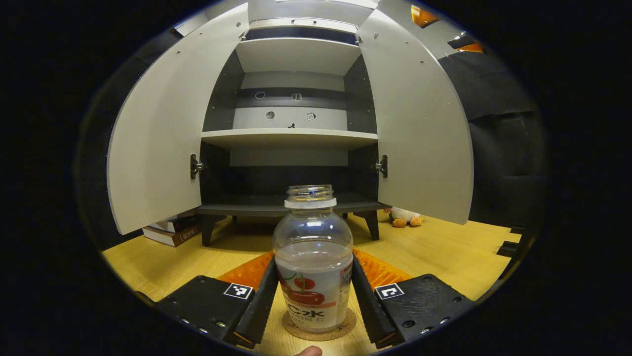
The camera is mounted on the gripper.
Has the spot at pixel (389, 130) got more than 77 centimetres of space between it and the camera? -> No.
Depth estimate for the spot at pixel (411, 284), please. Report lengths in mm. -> 61 millimetres.
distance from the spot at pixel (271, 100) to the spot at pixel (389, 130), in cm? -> 49.9 centimetres.
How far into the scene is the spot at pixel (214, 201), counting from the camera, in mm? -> 378 millimetres.
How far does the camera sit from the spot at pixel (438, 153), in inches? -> 8.3 inches.
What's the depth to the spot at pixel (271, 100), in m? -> 0.572 metres.
